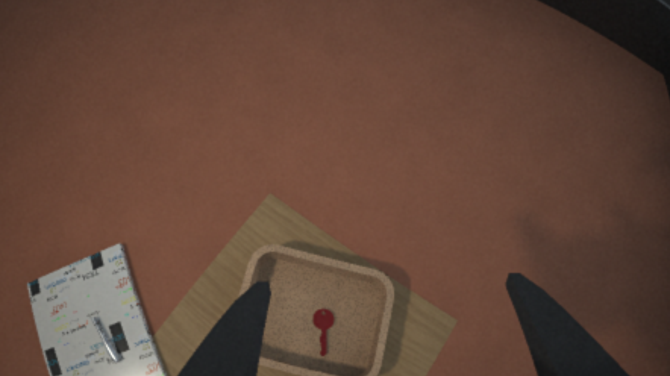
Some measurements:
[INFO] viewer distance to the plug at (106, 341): 0.35m
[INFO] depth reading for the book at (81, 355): 0.35m
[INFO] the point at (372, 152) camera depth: 0.50m
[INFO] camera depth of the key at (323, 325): 0.40m
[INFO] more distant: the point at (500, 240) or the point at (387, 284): the point at (500, 240)
